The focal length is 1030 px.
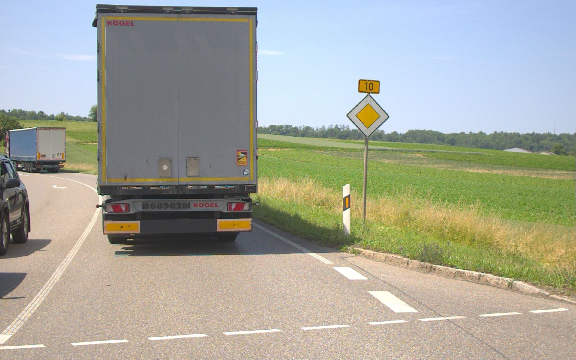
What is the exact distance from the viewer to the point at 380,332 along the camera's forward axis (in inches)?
374

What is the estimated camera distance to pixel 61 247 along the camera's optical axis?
60.6ft

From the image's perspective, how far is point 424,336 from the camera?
926 centimetres

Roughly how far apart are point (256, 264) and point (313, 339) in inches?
254

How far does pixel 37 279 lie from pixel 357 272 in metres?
4.34

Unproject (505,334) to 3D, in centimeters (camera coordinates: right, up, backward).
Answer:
(201, -144, -942)

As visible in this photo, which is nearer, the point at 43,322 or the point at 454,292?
the point at 43,322

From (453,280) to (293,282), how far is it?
2080 millimetres

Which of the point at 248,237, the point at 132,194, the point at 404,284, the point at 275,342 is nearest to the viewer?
the point at 275,342

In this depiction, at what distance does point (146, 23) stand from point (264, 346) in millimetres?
8155

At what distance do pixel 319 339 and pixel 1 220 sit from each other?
234 inches

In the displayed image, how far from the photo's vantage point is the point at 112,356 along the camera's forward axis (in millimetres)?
8123

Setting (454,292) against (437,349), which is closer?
(437,349)

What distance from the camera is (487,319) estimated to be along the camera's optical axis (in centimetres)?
1022

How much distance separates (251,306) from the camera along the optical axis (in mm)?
11004

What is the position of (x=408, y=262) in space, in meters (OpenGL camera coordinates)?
(1.75, -1.23, -14.68)

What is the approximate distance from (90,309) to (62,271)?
3.92 meters

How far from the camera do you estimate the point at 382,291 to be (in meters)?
12.3

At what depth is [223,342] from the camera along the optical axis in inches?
353

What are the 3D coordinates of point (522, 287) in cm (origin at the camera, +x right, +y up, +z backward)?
(276, -129, -1200)

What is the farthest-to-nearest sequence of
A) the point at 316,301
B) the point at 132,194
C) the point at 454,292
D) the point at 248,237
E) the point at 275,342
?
the point at 248,237 → the point at 132,194 → the point at 454,292 → the point at 316,301 → the point at 275,342

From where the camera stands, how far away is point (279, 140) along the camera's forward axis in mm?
16023

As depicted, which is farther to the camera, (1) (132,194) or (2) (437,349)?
(1) (132,194)
